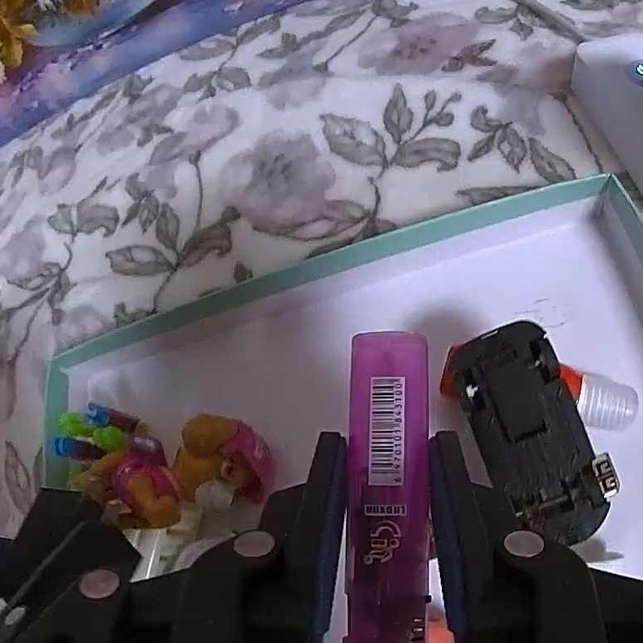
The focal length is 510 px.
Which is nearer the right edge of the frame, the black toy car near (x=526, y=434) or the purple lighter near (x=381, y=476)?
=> The black toy car.
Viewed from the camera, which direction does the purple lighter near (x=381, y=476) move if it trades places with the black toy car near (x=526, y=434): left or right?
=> Right.
